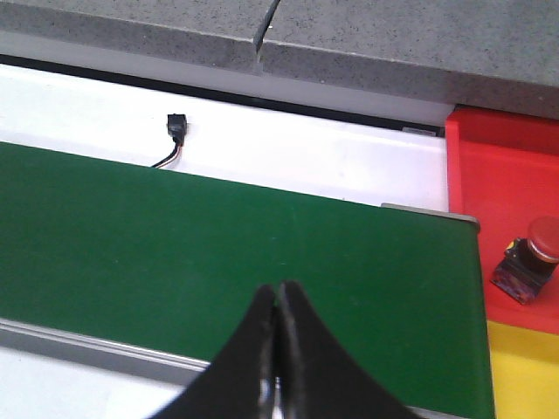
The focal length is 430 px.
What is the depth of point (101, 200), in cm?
35.0
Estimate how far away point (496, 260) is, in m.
0.398
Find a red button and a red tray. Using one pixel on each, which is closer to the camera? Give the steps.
Red button: pixel (544, 227), depth ≈ 33.2 cm
Red tray: pixel (503, 154), depth ≈ 48.3 cm
Comparison: 33.2 < 48.3
Closer to the camera: red button
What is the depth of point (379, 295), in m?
0.305
